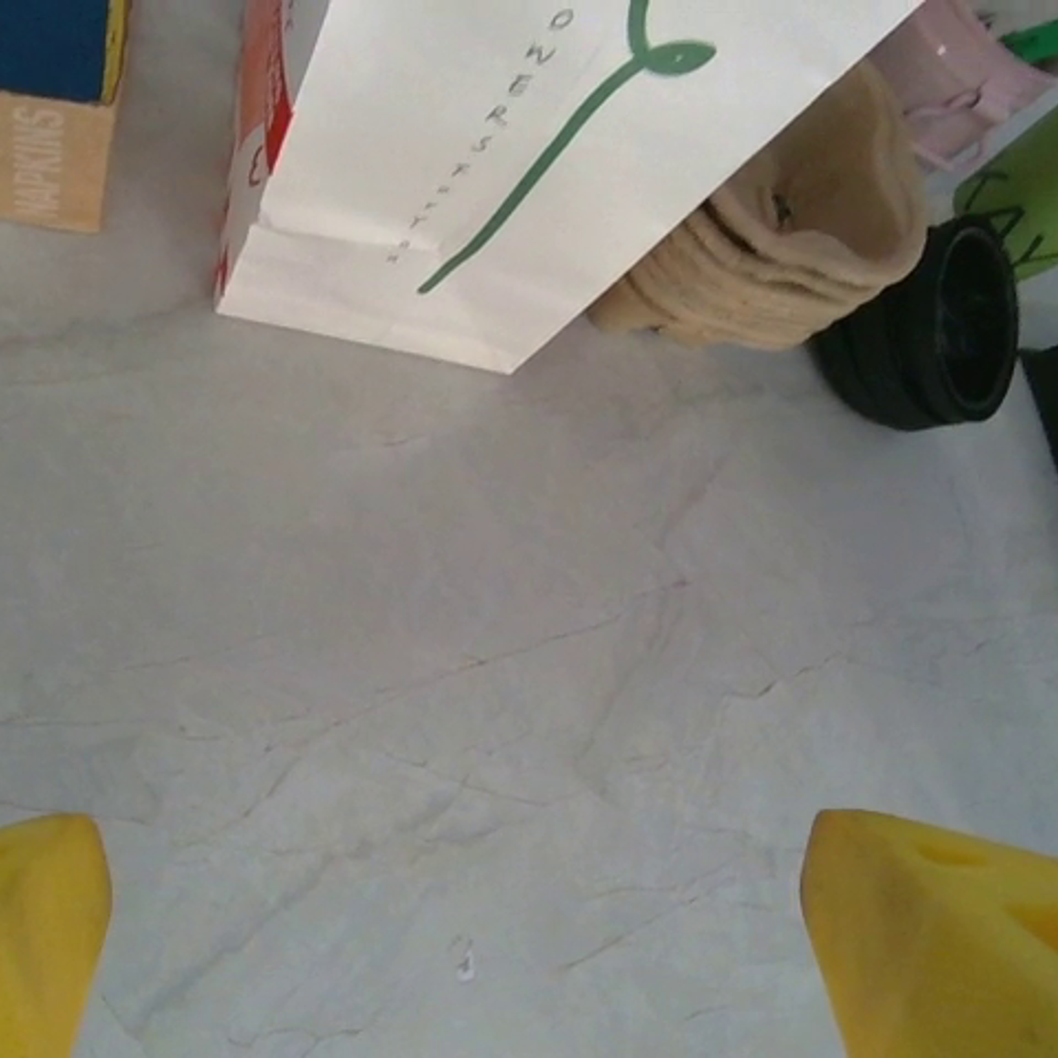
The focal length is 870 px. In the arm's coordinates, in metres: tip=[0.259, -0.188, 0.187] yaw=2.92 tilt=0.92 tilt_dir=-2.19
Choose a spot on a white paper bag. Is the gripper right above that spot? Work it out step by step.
White paper bag: pixel (569, 155)
Spot straight below the gripper: (170, 862)
Offset right in the picture ≈ 0.059 m
Offset up in the picture ≈ 0.165 m
Picture right, in the arm's axes = (cos(yaw), sin(yaw)) = (cos(2.92), sin(2.92)) = (-0.976, 0.220)
Picture up, in the arm's axes = (-sin(yaw), cos(yaw)) = (-0.220, -0.976)
Move = offset right × picture right + offset up × picture up = 0.059 × (-0.976, 0.220) + 0.165 × (-0.220, -0.976) = (-0.094, -0.148) m
Target = tip + move = (0.259, -0.188) + (-0.094, -0.148) = (0.165, -0.336) m
Length of the move = √((-0.094)² + (-0.148)²) = 0.175 m
Lined up (within 0.02 m)? 0.175 ≥ 0.02, so no
